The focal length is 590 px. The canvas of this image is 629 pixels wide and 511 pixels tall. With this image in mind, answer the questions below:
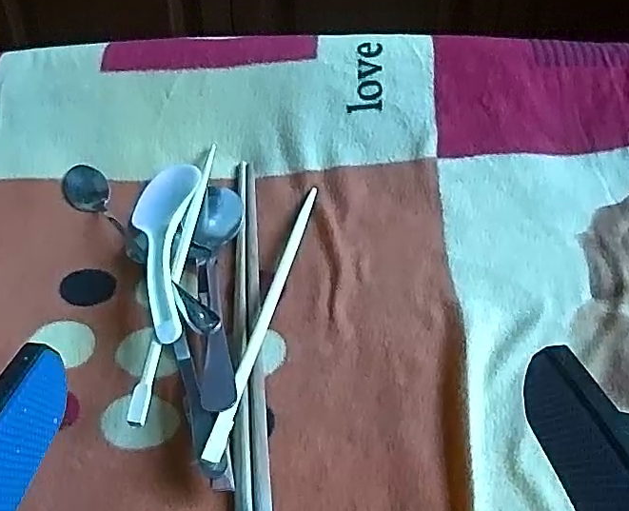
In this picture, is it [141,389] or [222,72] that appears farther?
[222,72]

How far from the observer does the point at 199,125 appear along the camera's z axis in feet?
1.323

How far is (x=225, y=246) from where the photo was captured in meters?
0.361

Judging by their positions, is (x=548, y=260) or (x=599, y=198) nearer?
(x=548, y=260)

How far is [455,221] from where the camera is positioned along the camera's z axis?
1.229 ft

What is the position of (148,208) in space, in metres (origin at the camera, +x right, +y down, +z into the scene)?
(-0.108, -0.029, 0.371)

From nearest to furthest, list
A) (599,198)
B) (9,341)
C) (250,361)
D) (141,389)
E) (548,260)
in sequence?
(141,389)
(250,361)
(9,341)
(548,260)
(599,198)

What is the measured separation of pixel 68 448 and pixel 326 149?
0.827 ft

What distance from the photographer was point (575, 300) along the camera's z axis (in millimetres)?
334

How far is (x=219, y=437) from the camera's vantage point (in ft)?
0.839

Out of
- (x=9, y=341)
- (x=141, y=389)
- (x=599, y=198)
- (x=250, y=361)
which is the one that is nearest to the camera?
(x=141, y=389)

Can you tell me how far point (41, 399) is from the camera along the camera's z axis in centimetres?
10.2

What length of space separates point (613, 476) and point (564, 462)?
1.8cm

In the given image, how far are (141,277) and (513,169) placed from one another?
25.9cm

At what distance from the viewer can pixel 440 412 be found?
11.45 inches

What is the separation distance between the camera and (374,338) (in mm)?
320

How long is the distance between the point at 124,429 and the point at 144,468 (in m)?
0.025

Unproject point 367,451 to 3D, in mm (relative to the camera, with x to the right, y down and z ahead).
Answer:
(27, 97, 279)

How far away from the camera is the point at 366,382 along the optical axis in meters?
0.304

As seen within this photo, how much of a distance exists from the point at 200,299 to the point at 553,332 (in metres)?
0.202

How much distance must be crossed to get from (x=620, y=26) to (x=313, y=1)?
49.8 cm

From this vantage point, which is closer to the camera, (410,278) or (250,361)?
(250,361)

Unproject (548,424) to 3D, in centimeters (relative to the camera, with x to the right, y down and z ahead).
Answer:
(4.5, 3.3, 10.4)
